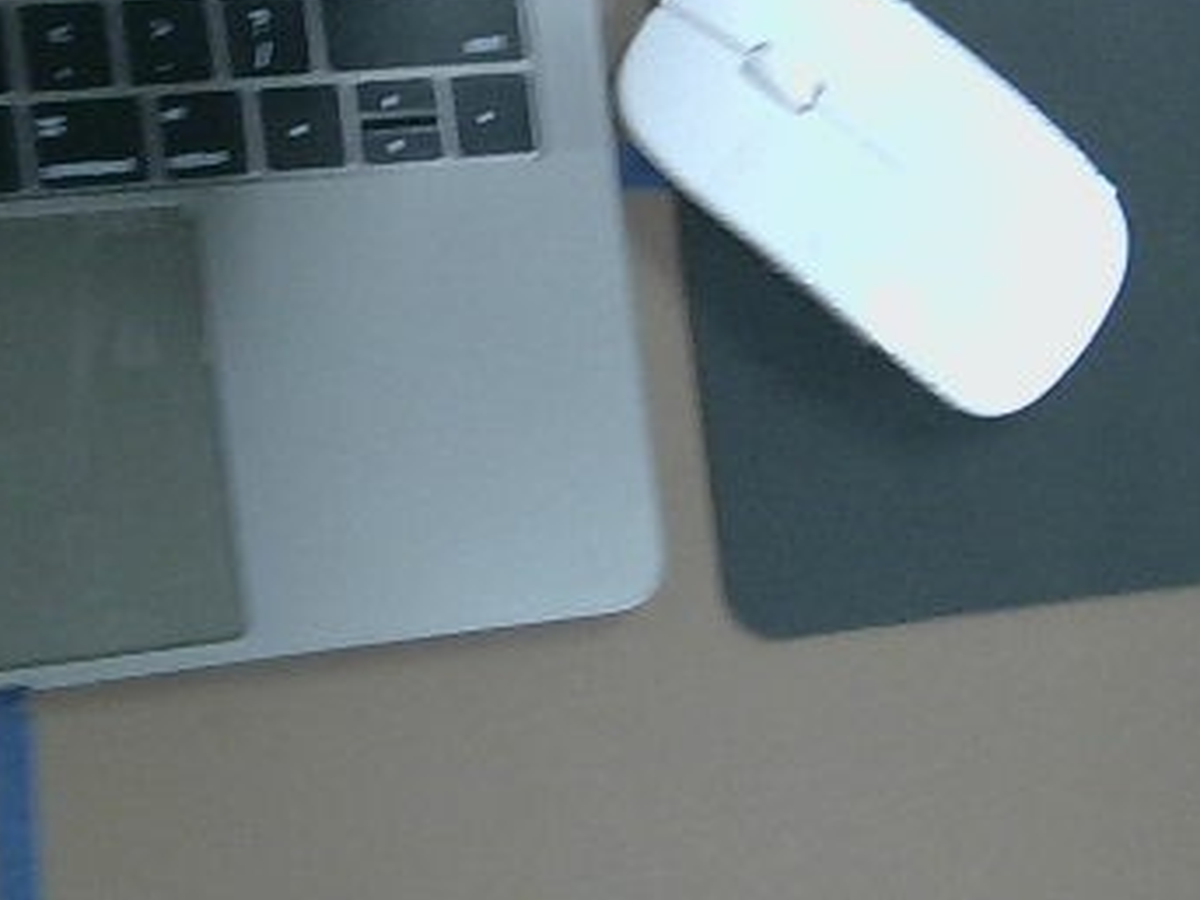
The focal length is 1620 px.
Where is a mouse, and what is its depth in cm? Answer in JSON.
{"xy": [788, 89], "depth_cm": 32.3}
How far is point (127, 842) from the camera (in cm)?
31.5
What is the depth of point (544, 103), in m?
0.33
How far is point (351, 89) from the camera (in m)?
0.32
